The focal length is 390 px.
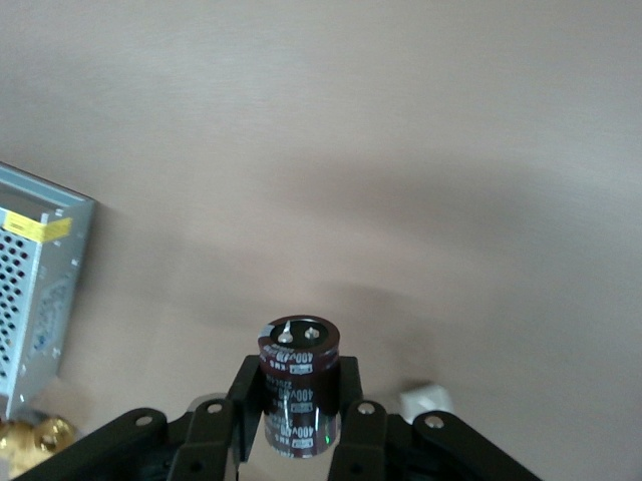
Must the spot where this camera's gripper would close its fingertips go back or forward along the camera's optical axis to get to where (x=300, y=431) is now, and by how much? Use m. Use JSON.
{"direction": "back", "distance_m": 0.024}

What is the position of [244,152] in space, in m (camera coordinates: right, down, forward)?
(-0.043, -0.050, 0.211)

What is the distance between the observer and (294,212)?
21.8cm

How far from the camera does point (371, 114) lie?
0.661 ft

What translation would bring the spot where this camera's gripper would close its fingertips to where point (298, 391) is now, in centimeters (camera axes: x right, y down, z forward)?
(0.1, -1.1, -2.9)

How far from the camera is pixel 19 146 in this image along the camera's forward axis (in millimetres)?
217

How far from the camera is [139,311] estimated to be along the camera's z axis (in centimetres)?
24.1

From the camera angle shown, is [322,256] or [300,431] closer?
[300,431]

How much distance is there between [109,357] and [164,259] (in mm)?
81

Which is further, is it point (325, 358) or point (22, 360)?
point (22, 360)

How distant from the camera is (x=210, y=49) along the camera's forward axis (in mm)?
197

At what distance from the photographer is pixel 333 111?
0.202 metres

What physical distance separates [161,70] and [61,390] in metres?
0.219

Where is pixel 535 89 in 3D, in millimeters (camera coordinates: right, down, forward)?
(106, -78, 193)

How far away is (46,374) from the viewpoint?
0.800ft

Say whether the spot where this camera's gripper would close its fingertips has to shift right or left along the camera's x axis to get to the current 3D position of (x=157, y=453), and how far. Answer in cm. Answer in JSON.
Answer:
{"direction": "left", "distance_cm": 3.5}

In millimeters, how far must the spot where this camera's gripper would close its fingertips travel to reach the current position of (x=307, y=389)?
31

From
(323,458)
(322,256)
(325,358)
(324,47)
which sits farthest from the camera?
(323,458)

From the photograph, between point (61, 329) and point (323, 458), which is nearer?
point (61, 329)

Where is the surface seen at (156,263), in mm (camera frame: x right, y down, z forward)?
(-100, 11, 231)

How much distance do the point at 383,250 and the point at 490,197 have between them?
0.064 m

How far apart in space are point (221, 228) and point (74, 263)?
0.090 metres

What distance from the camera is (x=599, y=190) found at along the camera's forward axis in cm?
20.5

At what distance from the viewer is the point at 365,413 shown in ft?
0.378

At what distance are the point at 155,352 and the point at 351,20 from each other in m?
0.224

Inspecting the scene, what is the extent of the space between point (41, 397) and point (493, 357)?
0.299m

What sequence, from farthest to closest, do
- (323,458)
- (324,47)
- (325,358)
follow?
(323,458) → (324,47) → (325,358)
